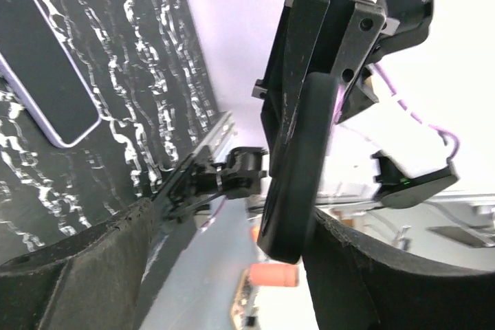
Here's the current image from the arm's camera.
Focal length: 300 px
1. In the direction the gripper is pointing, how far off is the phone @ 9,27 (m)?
About 0.190 m along the axis.
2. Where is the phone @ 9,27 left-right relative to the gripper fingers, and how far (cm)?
Maybe 19.9 cm left.
